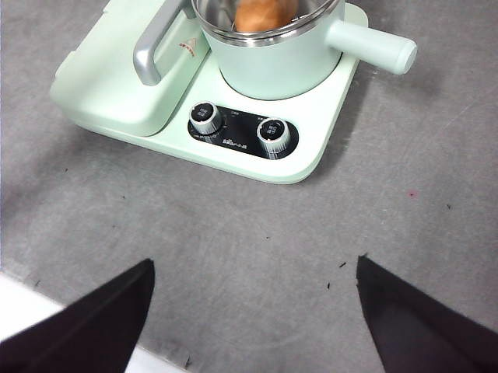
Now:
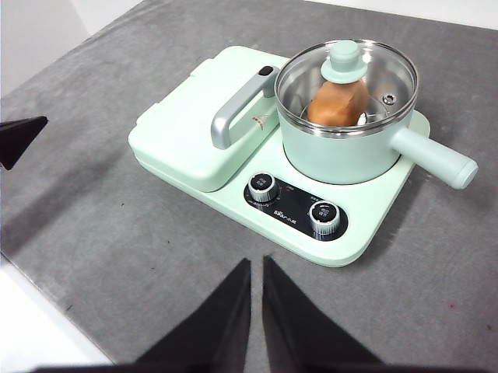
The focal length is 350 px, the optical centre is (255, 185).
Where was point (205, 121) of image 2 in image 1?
[129, 58]
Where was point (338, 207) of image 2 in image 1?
[286, 122]
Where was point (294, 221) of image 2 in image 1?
[245, 146]
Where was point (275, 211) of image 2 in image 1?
[224, 140]
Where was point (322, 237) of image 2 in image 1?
[275, 155]
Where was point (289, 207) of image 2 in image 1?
[236, 133]
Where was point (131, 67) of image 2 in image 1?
[41, 20]
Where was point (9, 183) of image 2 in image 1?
out of view
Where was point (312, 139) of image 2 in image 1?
[245, 52]
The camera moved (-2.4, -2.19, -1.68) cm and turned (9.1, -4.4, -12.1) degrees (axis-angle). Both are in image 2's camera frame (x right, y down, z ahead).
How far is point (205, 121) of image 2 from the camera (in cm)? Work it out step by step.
Match in image 1: (129, 58)
Lens distortion: small
With the camera's turn undone = (129, 58) rotated by (-9.1, 4.4, 12.1) degrees = (185, 101)
Shift in x = 185 - 205 = -20 px
Pixels from centre = 185 - 255 = -70 px
Depth = (focal length * move right - pixels from centre * move ahead) / shift = (350 * (-2.4) - (-70) * (-1.68)) / (-20) = (-840 - 117.6) / (-20) = -957.6 / (-20) = 47.9 cm
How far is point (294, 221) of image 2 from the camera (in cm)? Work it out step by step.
Match in image 1: (245, 146)
Lens distortion: small
With the camera's turn undone = (245, 146) rotated by (-9.1, 4.4, 12.1) degrees = (274, 203)
Shift in x = 274 - 294 = -20 px
Pixels from centre = 274 - 255 = 19 px
Depth = (focal length * move right - pixels from centre * move ahead) / shift = (350 * (-2.4) - 19 * (-1.68)) / (-20) = (-840 - (-31.92)) / (-20) = -808.08 / (-20) = 40.4 cm
